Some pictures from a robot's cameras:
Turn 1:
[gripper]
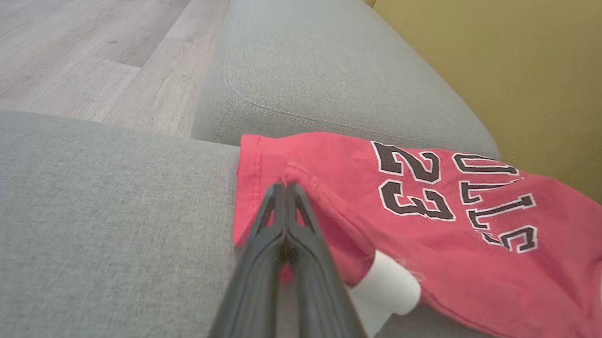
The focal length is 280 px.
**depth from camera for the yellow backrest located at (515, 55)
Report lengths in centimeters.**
About 59.8cm from the camera.

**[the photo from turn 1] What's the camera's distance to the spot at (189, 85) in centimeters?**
Around 94.6cm.

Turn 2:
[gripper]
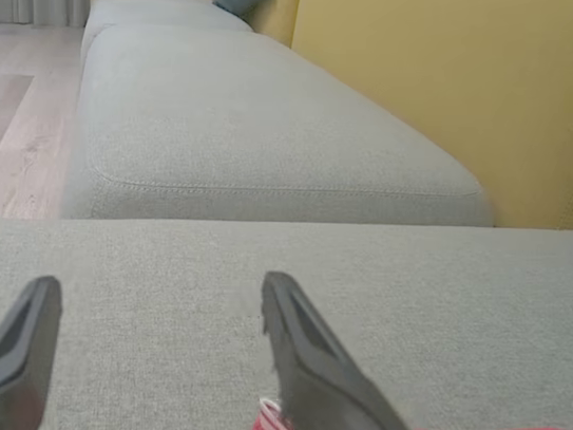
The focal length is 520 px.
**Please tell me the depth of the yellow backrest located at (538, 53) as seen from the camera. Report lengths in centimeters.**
I'd estimate 77.3cm.

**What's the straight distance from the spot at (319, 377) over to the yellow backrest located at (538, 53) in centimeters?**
Looks like 79.7cm.

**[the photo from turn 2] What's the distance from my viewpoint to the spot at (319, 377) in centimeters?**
Around 7.9cm.

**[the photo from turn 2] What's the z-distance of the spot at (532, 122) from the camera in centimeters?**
About 77.3cm from the camera.

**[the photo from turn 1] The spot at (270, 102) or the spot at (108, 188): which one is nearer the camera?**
The spot at (108, 188) is in front.

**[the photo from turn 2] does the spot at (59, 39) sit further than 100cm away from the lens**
Yes.

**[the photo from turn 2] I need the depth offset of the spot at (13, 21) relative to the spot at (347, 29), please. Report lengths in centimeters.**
Roughly 193.3cm farther from the camera.

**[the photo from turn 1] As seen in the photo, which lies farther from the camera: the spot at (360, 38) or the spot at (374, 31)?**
The spot at (374, 31) is the more distant one.

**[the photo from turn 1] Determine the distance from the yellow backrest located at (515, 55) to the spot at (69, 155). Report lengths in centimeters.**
About 78.5cm.

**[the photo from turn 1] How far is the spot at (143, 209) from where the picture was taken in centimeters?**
17.5cm from the camera.

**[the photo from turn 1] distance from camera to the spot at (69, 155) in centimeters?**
Approximately 19.1cm.

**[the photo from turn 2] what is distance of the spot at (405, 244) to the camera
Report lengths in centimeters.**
It's roughly 47.5cm from the lens.

